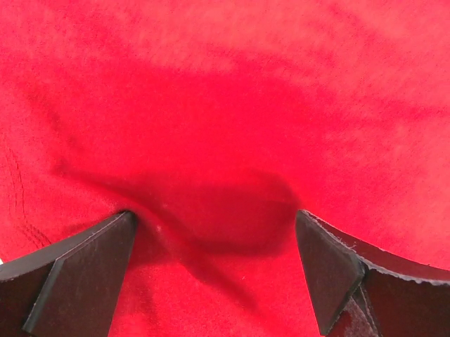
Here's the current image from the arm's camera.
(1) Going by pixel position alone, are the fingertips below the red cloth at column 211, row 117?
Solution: Yes
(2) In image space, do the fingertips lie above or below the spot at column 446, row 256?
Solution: Above
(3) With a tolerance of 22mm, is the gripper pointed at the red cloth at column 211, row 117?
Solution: No
